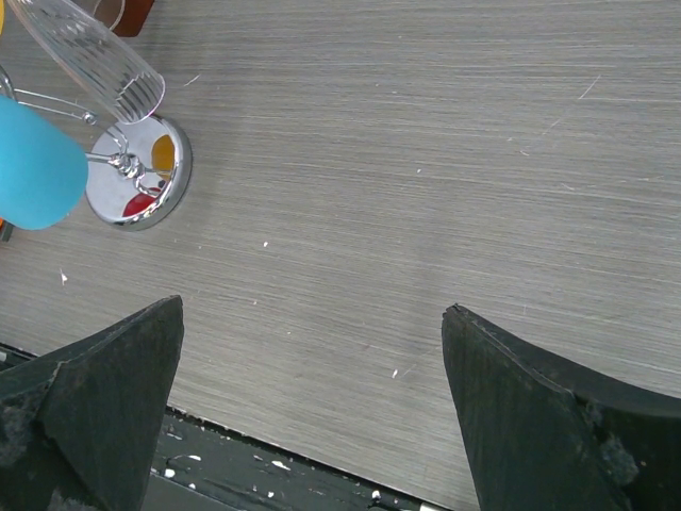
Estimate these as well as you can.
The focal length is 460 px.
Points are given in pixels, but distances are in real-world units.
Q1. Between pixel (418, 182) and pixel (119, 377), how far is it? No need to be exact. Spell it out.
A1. Thirty-nine centimetres.

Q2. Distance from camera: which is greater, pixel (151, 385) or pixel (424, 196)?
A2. Pixel (424, 196).

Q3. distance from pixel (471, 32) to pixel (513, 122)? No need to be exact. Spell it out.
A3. Eleven centimetres.

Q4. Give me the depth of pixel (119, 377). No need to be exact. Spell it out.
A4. Ten centimetres.

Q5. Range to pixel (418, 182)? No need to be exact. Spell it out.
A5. Forty-five centimetres.

